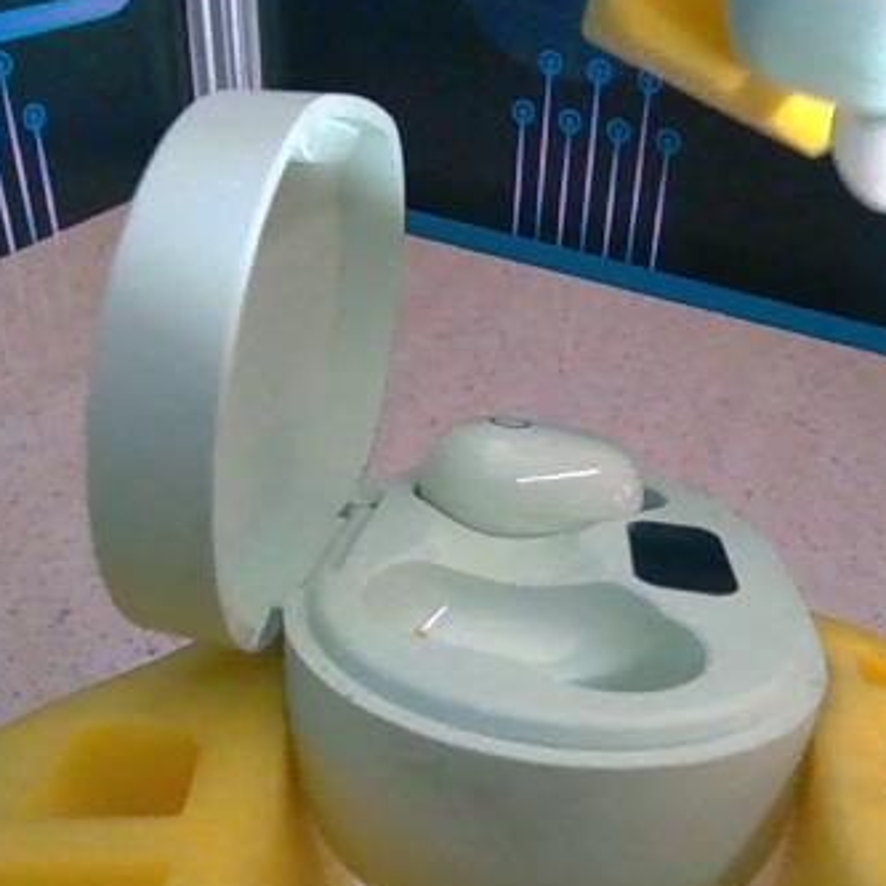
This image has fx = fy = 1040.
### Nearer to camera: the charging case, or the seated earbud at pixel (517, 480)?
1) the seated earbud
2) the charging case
2

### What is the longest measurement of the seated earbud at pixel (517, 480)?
20 mm

